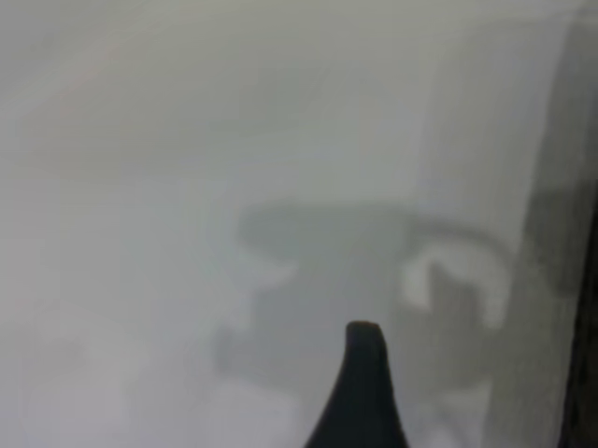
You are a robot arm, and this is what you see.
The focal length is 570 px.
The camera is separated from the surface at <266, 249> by 13 in.
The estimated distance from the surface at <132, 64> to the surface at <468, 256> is 9 in.
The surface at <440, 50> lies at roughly 13 in from the camera.
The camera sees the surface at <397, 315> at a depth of 13 in.
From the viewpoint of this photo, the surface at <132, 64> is 14 in away.
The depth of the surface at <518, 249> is 13 in.
